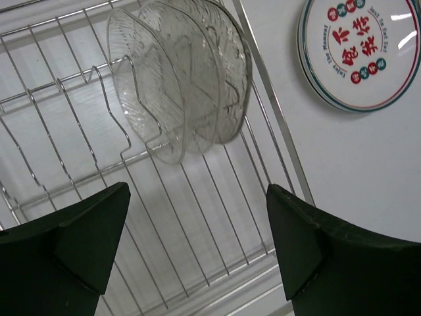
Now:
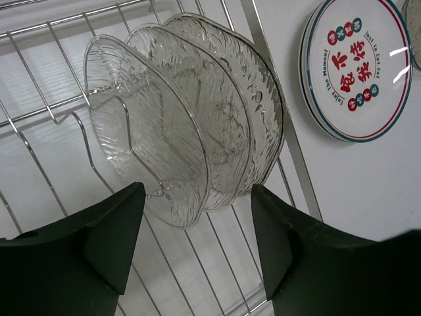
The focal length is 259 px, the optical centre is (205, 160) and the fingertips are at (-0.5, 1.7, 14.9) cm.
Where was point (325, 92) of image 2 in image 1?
[325, 65]
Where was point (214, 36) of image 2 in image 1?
[202, 8]
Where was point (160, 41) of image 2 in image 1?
[161, 14]
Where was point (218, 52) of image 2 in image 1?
[206, 21]
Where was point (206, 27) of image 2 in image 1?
[197, 1]
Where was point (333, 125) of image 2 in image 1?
[334, 96]
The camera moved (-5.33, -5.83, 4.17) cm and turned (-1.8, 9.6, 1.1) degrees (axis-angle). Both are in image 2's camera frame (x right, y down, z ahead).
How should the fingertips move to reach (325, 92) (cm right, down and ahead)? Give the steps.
Match in image 1: (325, 65)
Lens distortion: small
Corrected for the turn = (325, 65) rotated by (1.8, -9.6, -1.1) degrees = (275, 60)
Parallax in x = 275 - 325 = -50 px
Pixels from centre = 275 - 205 = 70 px
Depth = (focal length × move right - pixels from centre × move ahead) / parallax = (259 × (-5.33) - 70 × 4.17) / (-50) = (-1380.47 - 291.9) / (-50) = -1672.37 / (-50) = 33.4 cm
Right of the camera ≈ 15.6 cm
Down from the camera ≈ -8.9 cm
From the fingertips = (right, down, depth) - fingertips = (15.6, -8.9, 33.4) - (-0.5, 1.7, 14.9) = (16.1, -10.6, 18.5) cm
Is that point where the fingertips would close? no
